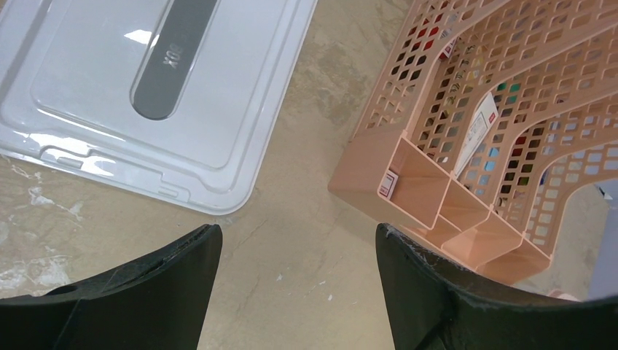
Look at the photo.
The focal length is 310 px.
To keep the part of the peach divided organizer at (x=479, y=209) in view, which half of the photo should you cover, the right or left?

left

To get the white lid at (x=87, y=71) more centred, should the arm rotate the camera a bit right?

no

